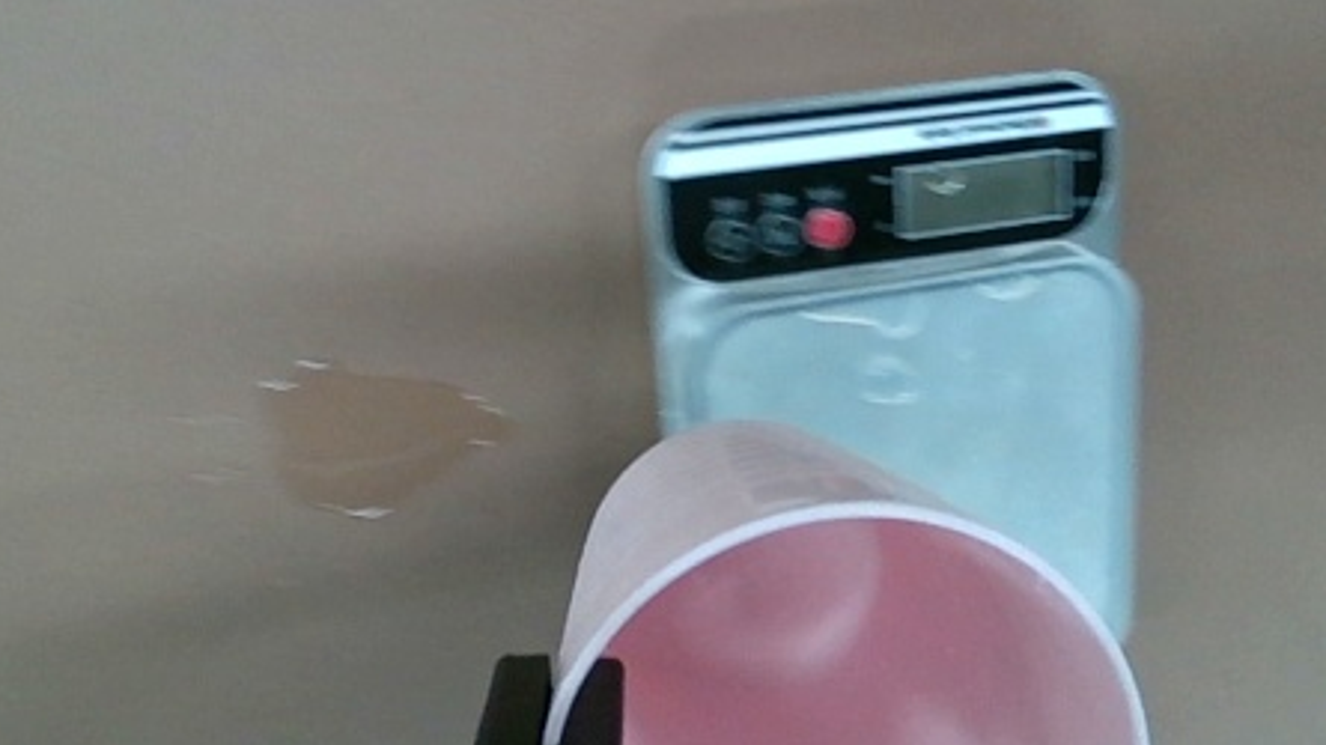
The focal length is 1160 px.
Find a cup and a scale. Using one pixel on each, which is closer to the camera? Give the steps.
Cup: at (841, 651), depth ≈ 21.6 cm
Scale: at (880, 266), depth ≈ 34.2 cm
Comparison: 21.6 < 34.2
Closer to the camera: cup
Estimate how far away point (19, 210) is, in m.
0.313
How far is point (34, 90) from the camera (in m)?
0.306
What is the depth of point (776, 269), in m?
0.338
